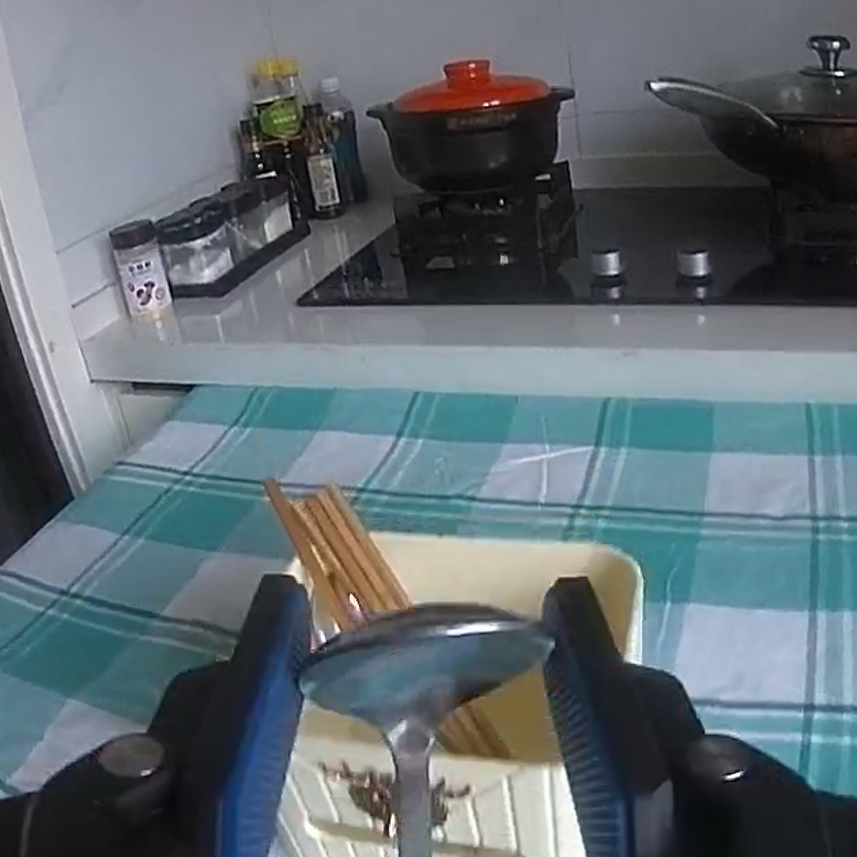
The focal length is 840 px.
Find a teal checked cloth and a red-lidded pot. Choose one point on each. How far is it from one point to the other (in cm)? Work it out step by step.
Teal checked cloth: at (844, 592), depth ≈ 46.5 cm
Red-lidded pot: at (468, 121), depth ≈ 90.2 cm
Offset in the image plane ≈ 47.0 cm
Depth offset = 90.2 - 46.5 = 43.7 cm
Total distance = √(offset in the image plane² + depth offset²) = √(47.0² + 43.7²) = 64.2 cm
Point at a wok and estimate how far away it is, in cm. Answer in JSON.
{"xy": [822, 121], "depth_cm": 70.7}
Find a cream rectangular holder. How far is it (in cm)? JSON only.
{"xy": [505, 850], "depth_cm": 29.0}
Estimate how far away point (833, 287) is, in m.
0.736
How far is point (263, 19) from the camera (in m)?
1.261
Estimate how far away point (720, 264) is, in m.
0.832
